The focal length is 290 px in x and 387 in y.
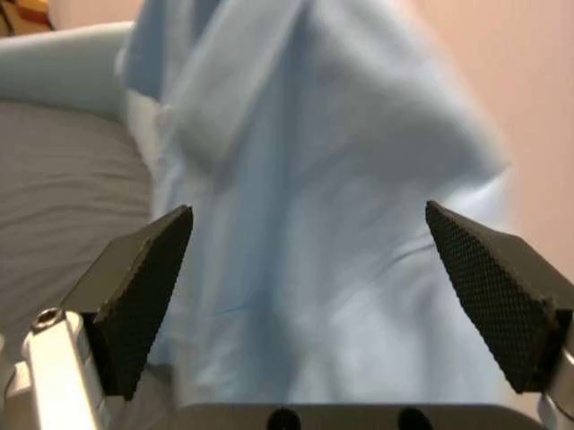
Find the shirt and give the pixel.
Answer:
[306, 224]

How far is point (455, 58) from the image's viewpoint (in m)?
0.57
